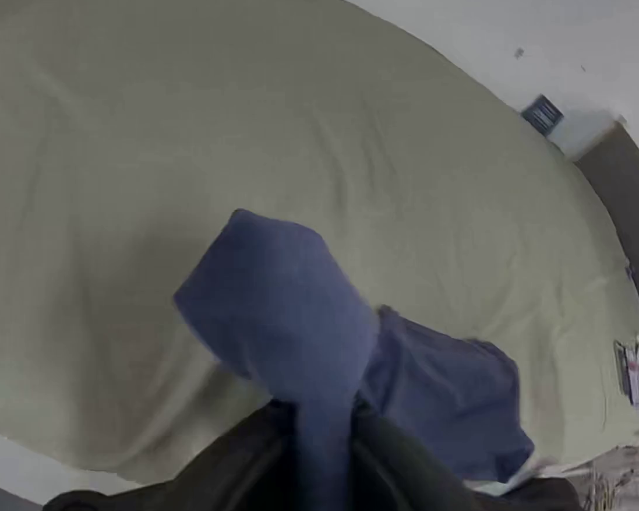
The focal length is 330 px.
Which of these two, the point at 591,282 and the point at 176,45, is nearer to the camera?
the point at 176,45

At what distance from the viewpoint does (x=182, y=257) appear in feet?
0.823

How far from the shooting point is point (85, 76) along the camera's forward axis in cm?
27.8

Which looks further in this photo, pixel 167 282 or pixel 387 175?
pixel 387 175

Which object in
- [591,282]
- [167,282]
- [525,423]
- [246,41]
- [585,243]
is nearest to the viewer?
[167,282]

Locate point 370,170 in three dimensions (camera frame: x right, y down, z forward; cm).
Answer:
(6.4, -10.7, 40.4)

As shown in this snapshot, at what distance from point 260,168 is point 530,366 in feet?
1.443

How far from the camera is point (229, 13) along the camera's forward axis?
46.7 cm

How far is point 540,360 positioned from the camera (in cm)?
40.5

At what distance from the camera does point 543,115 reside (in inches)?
44.06

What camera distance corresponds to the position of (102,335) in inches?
7.84

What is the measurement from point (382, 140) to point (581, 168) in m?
1.293

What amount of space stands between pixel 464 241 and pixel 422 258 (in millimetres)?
102

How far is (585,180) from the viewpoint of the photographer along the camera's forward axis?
42.48 inches

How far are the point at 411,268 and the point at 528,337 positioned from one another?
0.234 meters

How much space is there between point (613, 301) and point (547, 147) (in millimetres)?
646

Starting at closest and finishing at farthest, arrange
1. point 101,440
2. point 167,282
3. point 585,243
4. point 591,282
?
point 101,440, point 167,282, point 591,282, point 585,243

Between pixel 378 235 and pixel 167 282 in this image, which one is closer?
pixel 167 282

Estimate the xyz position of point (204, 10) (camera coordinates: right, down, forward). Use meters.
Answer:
(-0.197, -0.418, 0.441)

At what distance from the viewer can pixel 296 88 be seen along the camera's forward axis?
1.388 ft

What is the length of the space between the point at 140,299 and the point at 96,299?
3.4 cm

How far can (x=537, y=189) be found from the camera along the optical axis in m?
0.701

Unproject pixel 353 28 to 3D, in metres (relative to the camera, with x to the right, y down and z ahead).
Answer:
(0.081, -0.550, 0.679)
